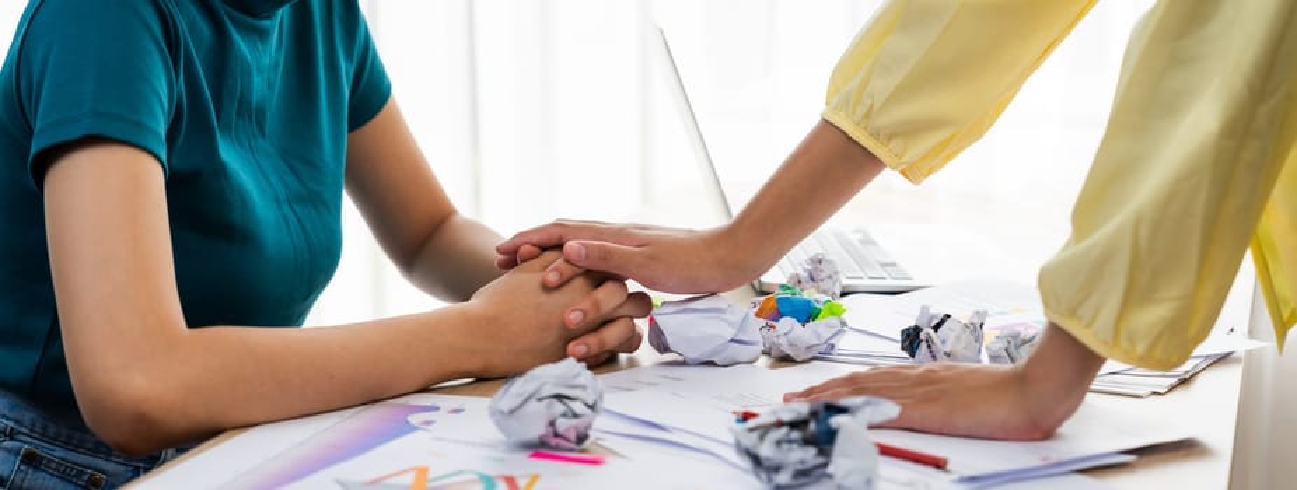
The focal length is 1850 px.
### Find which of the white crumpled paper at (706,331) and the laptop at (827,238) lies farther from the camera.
The laptop.

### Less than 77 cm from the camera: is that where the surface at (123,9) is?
Nope

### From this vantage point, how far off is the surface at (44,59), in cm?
The camera is 112.9 cm from the surface at (44,59).

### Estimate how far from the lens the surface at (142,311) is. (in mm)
The surface at (142,311) sits about 1046 mm away.

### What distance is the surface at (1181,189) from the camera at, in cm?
Estimated at 94.4 cm.

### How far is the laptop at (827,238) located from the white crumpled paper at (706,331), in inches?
Looks like 18.4 in.

